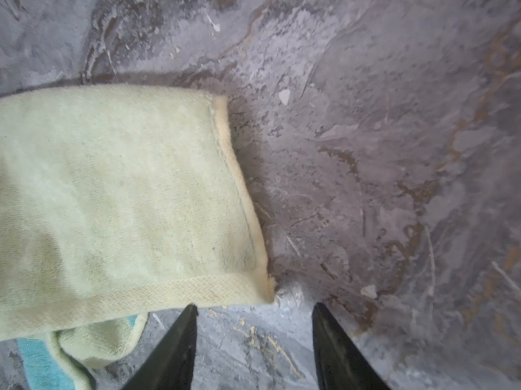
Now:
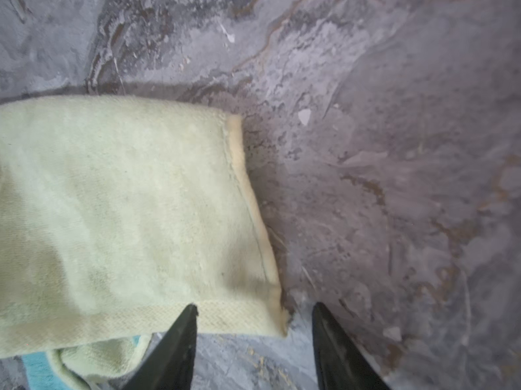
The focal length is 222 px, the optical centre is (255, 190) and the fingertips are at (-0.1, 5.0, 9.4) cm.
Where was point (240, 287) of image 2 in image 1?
[229, 260]
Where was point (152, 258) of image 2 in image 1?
[146, 238]
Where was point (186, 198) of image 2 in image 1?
[178, 177]
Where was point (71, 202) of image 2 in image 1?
[67, 189]
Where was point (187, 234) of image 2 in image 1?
[179, 212]
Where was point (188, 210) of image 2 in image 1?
[180, 189]
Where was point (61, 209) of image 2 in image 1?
[57, 197]
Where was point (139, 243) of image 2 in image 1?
[134, 224]
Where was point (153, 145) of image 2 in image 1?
[146, 128]
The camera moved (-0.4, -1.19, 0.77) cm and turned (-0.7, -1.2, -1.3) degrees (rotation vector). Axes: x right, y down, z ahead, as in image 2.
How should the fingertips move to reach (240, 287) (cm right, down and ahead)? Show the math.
In image 1: (229, 260)
Lens distortion: small
Without the rotation = (229, 260) rotated by (0.7, 1.2, 1.3) degrees = (232, 256)
Shift in y = 256 − 287 = -31 px
Pixels from centre = 256 − 190 = 66 px
Depth = (focal length × move down − pixels from centre × move ahead) / shift = (222 × (-1.19) − 66 × 0.77) / (-31) = (-264.18 − 50.82) / (-31) = -315 / (-31) = 10.2 cm
Right of the camera ≈ -0.7 cm
Down from the camera ≈ 4.2 cm
From the fingertips = (right, down, depth) − fingertips = (-0.7, 4.2, 10.2) − (-0.1, 5.0, 9.4) = (-0.6, -0.8, 0.8) cm
If I closed now, would that point be between the fingertips? maybe
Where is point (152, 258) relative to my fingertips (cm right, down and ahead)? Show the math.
In image 1: (146, 238)
Lens distortion: small
Without the rotation = (146, 238) rotated by (0.7, 1.2, 1.3) degrees = (151, 232)
Shift in y = 232 − 258 = -26 px
Pixels from centre = 232 − 190 = 42 px
Depth = (focal length × move down − pixels from centre × move ahead) / shift = (222 × (-1.19) − 42 × 0.77) / (-26) = (-264.18 − 32.34) / (-26) = -296.52 / (-26) = 11.4 cm
Right of the camera ≈ -5.3 cm
Down from the camera ≈ 3.3 cm
From the fingertips = (right, down, depth) − fingertips = (-5.3, 3.3, 11.4) − (-0.1, 5.0, 9.4) = (-5.2, -1.7, 2.0) cm
If I closed now, would that point be between the fingertips? no
